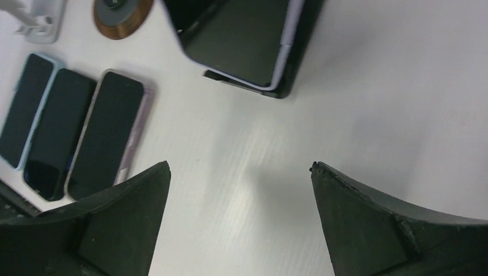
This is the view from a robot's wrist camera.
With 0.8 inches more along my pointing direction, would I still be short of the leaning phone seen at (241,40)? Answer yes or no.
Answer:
Yes.
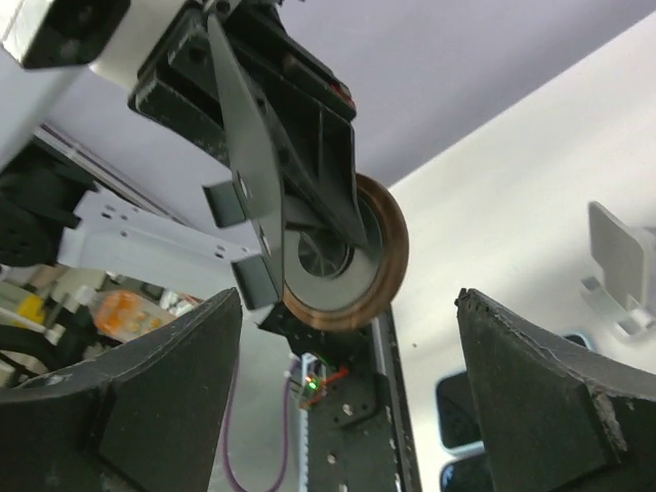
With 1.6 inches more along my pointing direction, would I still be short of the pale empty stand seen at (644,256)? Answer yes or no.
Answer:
Yes.
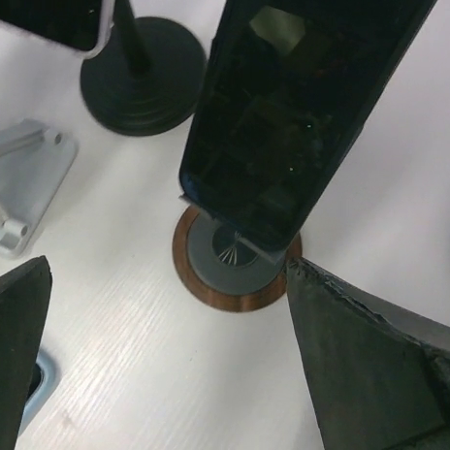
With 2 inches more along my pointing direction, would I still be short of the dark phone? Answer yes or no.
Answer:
Yes.
